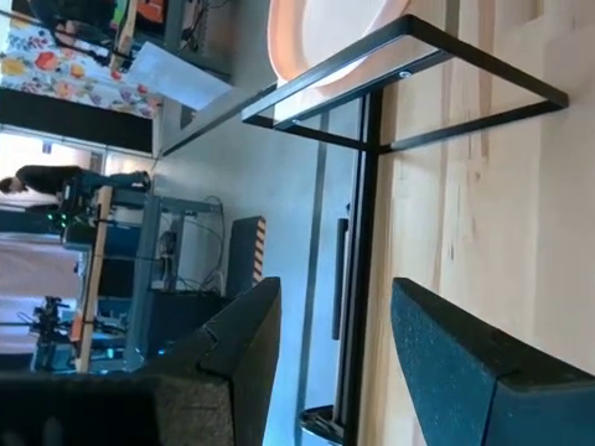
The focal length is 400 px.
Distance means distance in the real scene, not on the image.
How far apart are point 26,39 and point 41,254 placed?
2394 millimetres

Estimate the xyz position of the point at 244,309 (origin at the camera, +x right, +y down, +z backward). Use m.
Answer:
(-0.011, 0.018, -0.083)

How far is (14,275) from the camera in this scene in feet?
11.107

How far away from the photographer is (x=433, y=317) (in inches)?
3.12

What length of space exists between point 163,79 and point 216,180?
0.991 m

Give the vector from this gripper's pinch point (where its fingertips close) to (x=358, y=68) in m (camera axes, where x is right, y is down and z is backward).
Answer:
(0.031, -0.127, -0.170)

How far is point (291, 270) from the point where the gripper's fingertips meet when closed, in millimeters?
2152

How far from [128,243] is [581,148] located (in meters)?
3.104

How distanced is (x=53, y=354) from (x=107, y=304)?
21.02 inches

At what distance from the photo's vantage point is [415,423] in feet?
1.243

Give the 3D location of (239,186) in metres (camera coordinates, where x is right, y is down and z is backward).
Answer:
(-0.427, -0.271, -2.993)

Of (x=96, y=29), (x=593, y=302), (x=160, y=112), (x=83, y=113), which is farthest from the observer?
(x=160, y=112)

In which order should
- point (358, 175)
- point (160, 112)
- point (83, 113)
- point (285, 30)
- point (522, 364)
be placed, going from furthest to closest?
point (160, 112) → point (83, 113) → point (358, 175) → point (285, 30) → point (522, 364)

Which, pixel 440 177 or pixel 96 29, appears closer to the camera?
pixel 440 177

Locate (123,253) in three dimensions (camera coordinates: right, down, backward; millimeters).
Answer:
(-1291, 225, -2990)

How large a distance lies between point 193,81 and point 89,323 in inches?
82.25

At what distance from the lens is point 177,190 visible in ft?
14.111

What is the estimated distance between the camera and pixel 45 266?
3.492m

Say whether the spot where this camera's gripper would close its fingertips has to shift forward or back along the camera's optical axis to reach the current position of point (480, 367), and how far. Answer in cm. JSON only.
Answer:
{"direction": "back", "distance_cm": 4.7}

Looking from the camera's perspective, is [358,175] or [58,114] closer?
[358,175]

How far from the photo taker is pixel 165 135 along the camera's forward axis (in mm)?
5136

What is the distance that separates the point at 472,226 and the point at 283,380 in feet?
6.646

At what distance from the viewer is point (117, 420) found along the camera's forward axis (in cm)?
3.6

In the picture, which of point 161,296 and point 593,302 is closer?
point 593,302

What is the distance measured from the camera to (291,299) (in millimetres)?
2209

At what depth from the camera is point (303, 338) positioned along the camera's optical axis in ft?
6.785

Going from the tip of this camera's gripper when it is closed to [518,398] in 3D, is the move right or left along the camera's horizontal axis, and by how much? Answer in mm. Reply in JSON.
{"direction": "right", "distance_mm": 18}
